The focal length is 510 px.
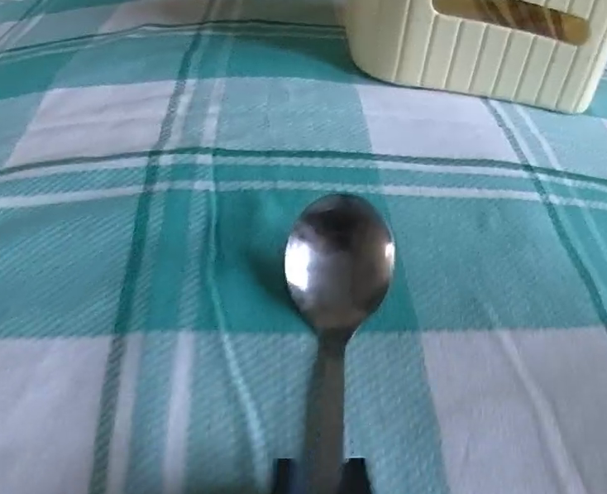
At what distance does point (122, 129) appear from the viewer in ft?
0.78

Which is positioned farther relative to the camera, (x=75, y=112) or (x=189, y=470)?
(x=75, y=112)

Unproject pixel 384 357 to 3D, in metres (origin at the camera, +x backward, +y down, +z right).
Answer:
(-0.156, 0.034, 0.025)

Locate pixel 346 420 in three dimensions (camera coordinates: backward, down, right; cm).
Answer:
(-13.9, 4.9, 1.2)

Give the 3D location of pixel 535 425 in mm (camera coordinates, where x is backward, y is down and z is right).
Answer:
(-140, 53, 73)

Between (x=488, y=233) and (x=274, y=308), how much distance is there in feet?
0.31

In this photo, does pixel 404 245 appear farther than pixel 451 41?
No

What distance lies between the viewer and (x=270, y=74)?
28.6cm

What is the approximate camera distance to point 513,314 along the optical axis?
17.1 centimetres

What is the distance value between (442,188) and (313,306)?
9.3cm

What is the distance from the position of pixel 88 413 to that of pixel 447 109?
0.23 m

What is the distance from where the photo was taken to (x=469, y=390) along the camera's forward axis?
148 millimetres

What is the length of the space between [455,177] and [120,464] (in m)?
0.18

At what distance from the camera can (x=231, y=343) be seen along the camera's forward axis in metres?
0.15

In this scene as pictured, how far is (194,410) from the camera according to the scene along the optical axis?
0.453ft

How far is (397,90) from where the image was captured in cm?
28.2

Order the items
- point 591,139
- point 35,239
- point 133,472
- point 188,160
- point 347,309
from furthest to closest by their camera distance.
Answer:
point 591,139, point 188,160, point 35,239, point 347,309, point 133,472

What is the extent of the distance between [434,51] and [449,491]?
0.23 m

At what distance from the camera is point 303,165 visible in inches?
8.74

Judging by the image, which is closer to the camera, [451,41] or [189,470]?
[189,470]

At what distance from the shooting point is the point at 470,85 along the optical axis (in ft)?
0.94

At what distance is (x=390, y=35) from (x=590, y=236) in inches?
5.94

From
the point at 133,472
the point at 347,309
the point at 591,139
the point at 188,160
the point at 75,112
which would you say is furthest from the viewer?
the point at 591,139
